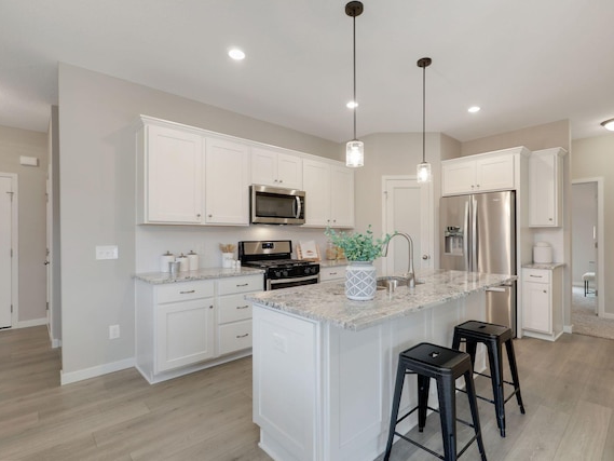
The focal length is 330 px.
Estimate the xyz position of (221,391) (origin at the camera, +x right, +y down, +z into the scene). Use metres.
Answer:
(-0.70, 1.32, 2.75)

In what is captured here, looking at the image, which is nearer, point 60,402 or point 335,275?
point 60,402

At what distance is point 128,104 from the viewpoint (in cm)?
331

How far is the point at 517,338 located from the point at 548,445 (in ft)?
7.56

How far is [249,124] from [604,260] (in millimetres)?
5541

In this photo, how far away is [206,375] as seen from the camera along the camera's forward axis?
309cm

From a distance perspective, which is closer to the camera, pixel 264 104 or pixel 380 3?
pixel 380 3

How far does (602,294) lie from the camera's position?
4.80m

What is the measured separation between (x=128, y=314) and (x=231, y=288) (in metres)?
1.01

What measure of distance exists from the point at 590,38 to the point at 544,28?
434 millimetres

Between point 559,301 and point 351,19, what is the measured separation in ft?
13.6

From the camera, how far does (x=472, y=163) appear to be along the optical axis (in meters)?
4.39

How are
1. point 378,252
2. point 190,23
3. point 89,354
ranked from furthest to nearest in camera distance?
point 89,354 → point 190,23 → point 378,252

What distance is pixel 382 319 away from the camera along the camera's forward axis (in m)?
1.51

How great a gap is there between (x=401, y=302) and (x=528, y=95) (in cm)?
311

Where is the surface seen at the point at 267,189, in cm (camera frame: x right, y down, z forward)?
(-46, -48, 391)

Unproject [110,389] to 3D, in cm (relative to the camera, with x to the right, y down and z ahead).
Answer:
(-164, 133, 284)

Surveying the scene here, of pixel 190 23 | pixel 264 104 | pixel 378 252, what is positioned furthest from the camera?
pixel 264 104

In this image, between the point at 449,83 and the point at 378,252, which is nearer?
the point at 378,252

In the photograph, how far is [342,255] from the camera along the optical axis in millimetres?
4930

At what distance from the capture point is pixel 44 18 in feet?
7.84

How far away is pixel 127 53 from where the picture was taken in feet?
9.18

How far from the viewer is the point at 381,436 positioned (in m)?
1.91
